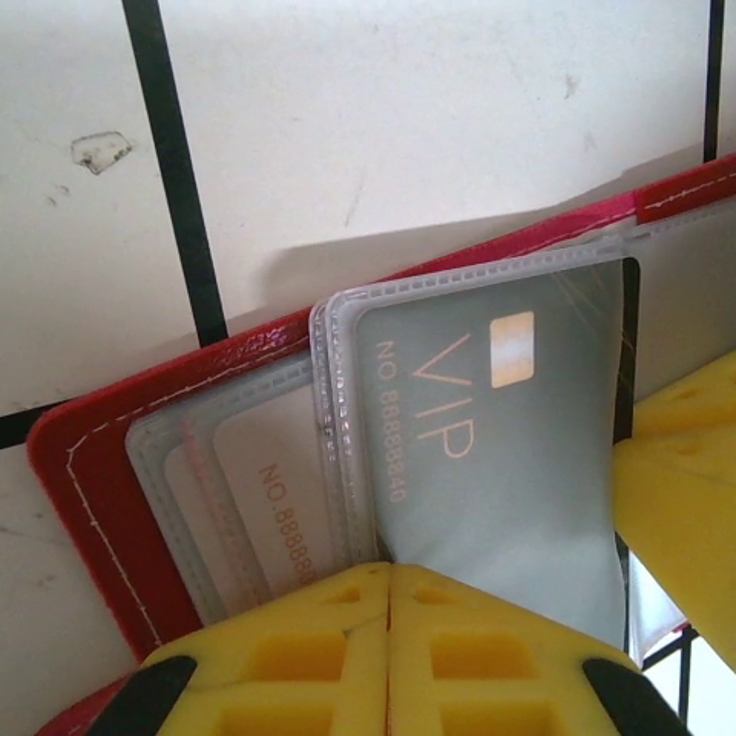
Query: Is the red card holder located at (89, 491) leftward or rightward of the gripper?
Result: Left.
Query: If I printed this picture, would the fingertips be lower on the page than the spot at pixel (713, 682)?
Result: No.
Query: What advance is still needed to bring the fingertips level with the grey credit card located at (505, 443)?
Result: Roughly 0.014 metres.
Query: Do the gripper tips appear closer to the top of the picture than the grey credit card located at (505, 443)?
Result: No.
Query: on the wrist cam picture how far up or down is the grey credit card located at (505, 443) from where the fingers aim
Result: Up: 0.019 metres.
